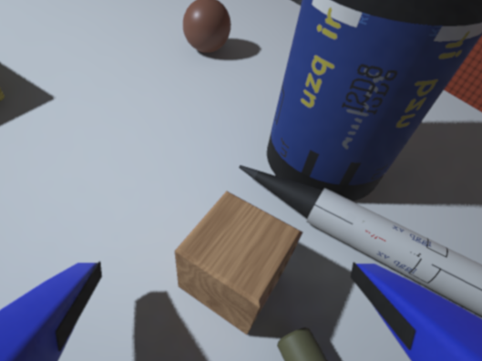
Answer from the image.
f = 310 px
In the left-right direction, the marker located at (394, 245) is displaced from the claw by 7 cm to the right.
Aiming the end effector at the bottle requires, in the camera image, a move up.
Projected onto the approach axis, the distance from the fingertips to point (379, 255) comes to 2 cm.
In the tool frame, the ball is offset from the fingertips by 1 cm to the left, 11 cm up and 16 cm forward.
I need to move sideways to line up with the bottle, and the move is 5 cm to the right.
Distance from the claw tips to point (392, 3) is estimated at 10 cm.
